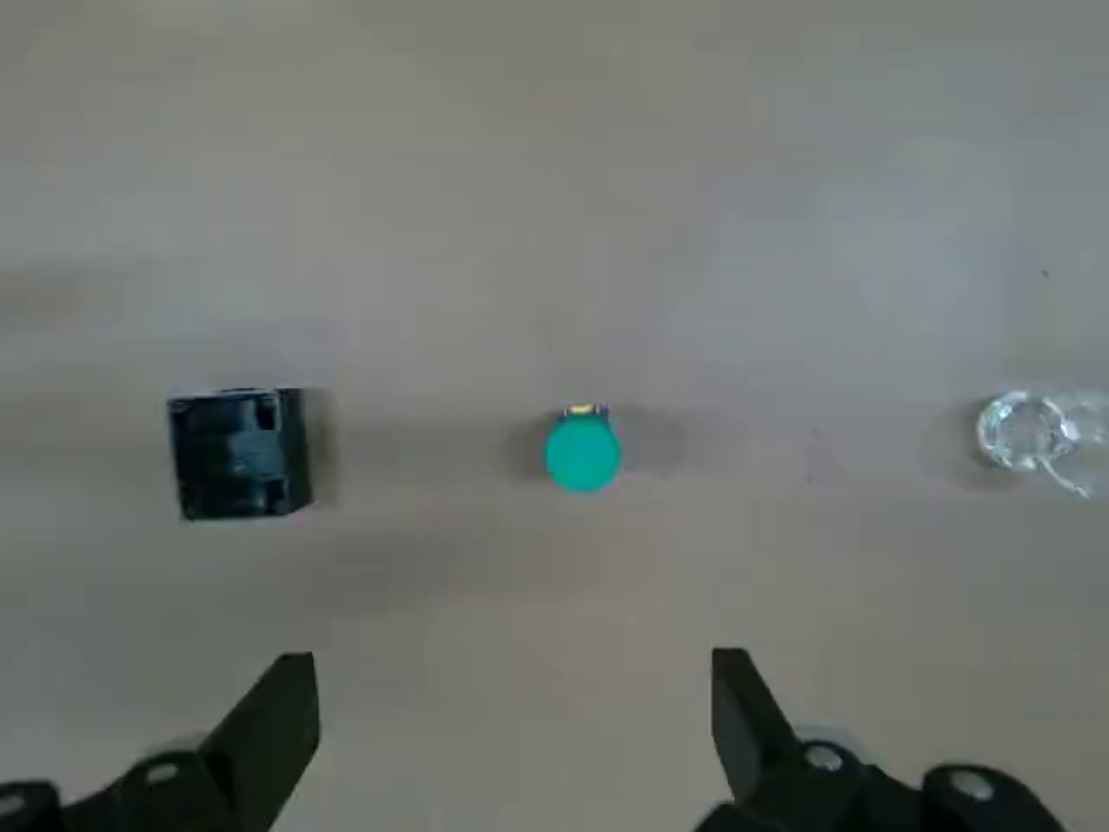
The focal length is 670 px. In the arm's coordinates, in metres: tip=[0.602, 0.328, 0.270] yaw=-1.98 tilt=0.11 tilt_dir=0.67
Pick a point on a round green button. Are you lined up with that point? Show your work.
Round green button: pixel (583, 446)
Spot straight below the gripper: (585, 480)
Error right in the picture ≈ 0.004 m
Error up in the picture ≈ 0.029 m
Picture right, in the arm's axes = (cos(yaw), sin(yaw)) = (cos(-1.98), sin(-1.98)) = (-0.398, -0.917)
Picture up, in the arm's axes = (-sin(yaw), cos(yaw)) = (0.917, -0.398)
Move = error right * picture right + error up * picture up = 0.004 * (-0.398, -0.917) + 0.029 * (0.917, -0.398) = (0.025, -0.015) m
New position = tip + move = (0.602, 0.328) + (0.025, -0.015) = (0.627, 0.313) m
Length of the move = sqrt(0.025^2 + (-0.015)^2) = 0.029 m
Lined up (within 0.02 m)? 0.029 >= 0.02, so no
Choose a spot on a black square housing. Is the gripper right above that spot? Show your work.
Black square housing: pixel (239, 441)
Spot straight below the gripper: (585, 480)
Error right in the picture ≈ -0.206 m
Error up in the picture ≈ 0.027 m
Picture right, in the arm's axes = (cos(yaw), sin(yaw)) = (cos(-1.98), sin(-1.98)) = (-0.398, -0.917)
Picture up, in the arm's axes = (-sin(yaw), cos(yaw)) = (0.917, -0.398)
Move = error right * picture right + error up * picture up = -0.206 * (-0.398, -0.917) + 0.027 * (0.917, -0.398) = (0.107, 0.178) m
New position = tip + move = (0.602, 0.328) + (0.107, 0.178) = (0.709, 0.506) m
Length of the move = sqrt(0.107^2 + 0.178^2) = 0.208 m
Lined up (within 0.02 m)? 0.208 >= 0.02, so no
